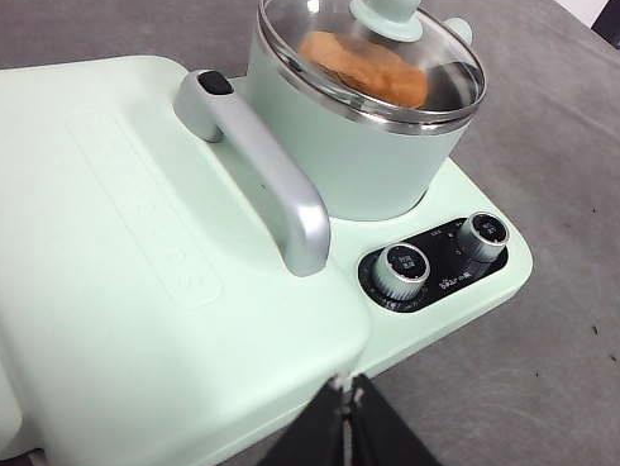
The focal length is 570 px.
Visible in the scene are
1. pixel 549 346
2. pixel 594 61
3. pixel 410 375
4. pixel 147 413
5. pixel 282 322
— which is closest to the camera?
pixel 147 413

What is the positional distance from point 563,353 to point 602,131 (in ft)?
1.24

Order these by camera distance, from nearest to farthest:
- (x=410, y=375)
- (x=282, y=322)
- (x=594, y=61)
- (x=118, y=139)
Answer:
1. (x=282, y=322)
2. (x=118, y=139)
3. (x=410, y=375)
4. (x=594, y=61)

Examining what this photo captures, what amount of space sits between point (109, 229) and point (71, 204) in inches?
0.97

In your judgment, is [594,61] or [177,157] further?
[594,61]

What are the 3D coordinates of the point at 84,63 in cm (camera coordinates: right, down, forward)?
(-14.4, -10.8, 38.6)

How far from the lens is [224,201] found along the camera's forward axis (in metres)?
0.34

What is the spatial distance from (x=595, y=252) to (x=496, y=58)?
32.3 cm

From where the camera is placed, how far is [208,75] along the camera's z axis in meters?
0.34

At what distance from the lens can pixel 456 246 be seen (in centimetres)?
39.8

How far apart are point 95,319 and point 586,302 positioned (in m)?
0.41

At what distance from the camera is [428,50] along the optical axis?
16.78 inches

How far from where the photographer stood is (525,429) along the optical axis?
1.276 feet

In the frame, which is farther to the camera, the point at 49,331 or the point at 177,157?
the point at 177,157

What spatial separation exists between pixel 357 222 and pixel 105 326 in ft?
0.62

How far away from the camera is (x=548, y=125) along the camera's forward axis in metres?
0.67

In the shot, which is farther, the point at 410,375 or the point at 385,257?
the point at 410,375

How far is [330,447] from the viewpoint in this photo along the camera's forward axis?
0.301 feet

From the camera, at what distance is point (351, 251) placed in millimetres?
380

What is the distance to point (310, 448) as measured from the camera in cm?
8.9

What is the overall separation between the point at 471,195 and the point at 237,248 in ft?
0.73

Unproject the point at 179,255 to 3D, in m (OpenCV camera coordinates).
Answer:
(-0.068, 0.012, 0.303)

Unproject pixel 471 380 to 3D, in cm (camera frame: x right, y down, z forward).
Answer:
(11.6, 10.6, 40.4)
